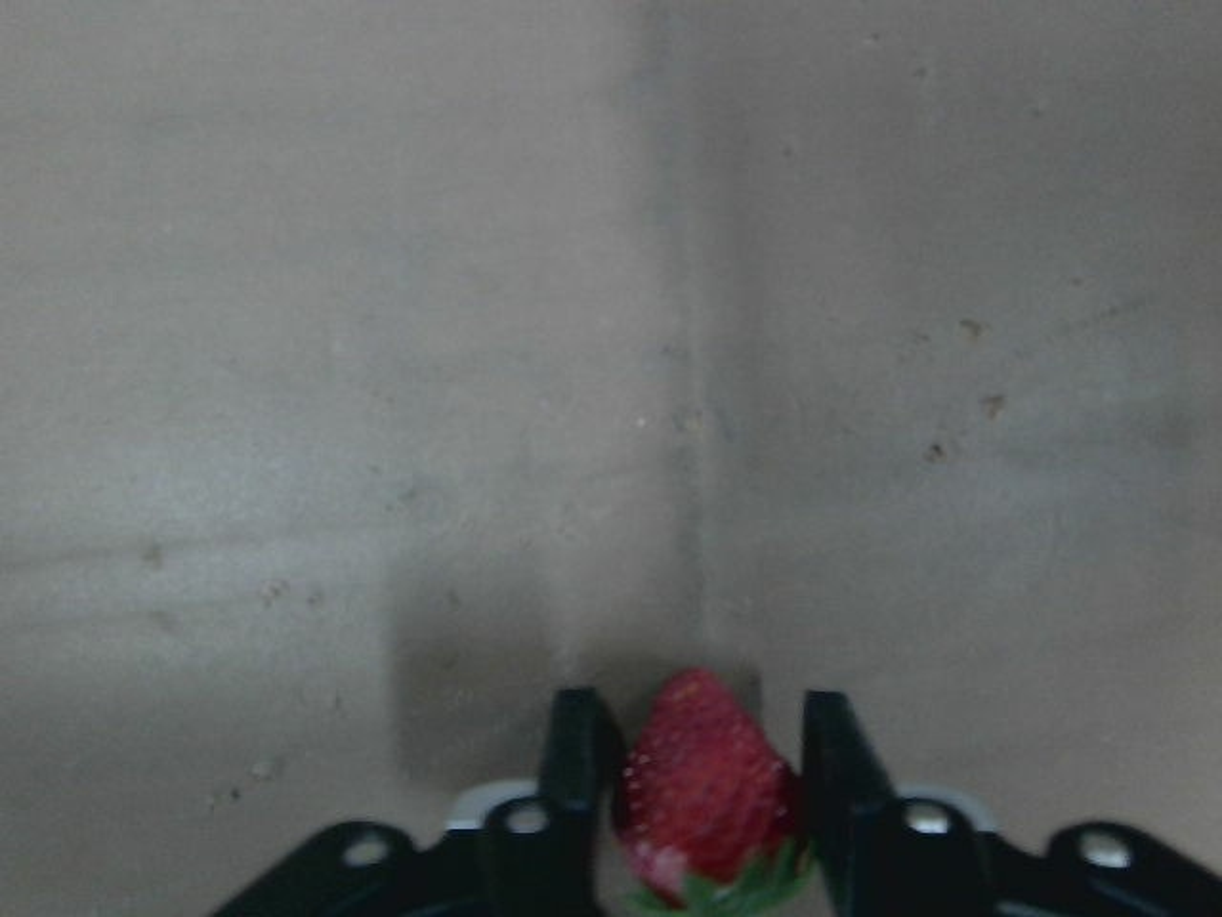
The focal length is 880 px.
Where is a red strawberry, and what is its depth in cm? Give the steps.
Position in the image: (707, 801)
Edges: (617, 798), (798, 786)
Size in the image = √((798 - 617)² + (798 - 786)²) = 181 px
Physical size ≈ 2.9 cm
Distance = focal length · physical size / size in the image = 880 · 2.9 / 181 = 14.1 cm
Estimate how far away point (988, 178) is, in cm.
16.4
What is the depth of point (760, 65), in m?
0.155
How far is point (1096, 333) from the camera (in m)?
0.170
